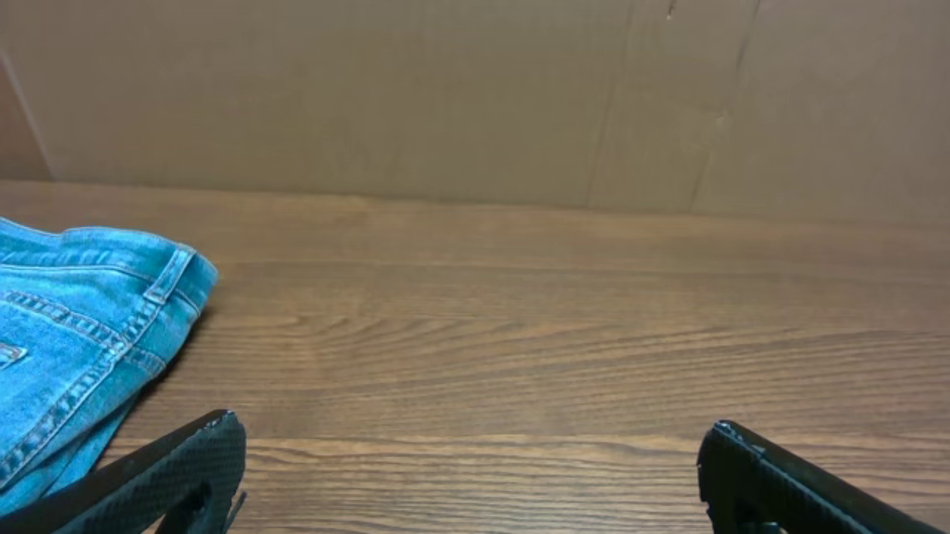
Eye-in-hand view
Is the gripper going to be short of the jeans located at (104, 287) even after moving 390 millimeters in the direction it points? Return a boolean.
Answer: false
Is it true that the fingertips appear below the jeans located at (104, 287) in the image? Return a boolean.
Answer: true
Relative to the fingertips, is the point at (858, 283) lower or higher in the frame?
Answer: higher
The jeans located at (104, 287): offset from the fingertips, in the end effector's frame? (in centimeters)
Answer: left: 23.8 centimeters, then down: 7.4 centimeters, then forward: 19.8 centimeters
